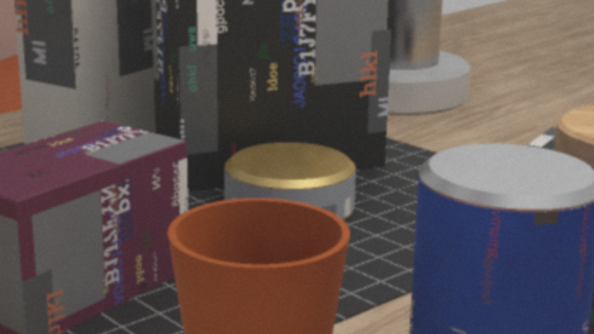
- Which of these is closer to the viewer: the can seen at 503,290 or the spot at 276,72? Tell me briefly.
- The can seen at 503,290 is nearer.
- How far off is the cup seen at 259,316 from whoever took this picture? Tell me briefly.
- It's 0.385m away.
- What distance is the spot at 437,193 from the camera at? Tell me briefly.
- 0.408m.
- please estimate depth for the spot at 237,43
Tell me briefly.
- 0.683m, roughly.
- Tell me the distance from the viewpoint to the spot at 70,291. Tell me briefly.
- Looks like 0.502m.
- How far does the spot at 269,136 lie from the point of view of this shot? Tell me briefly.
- Maybe 0.714m.
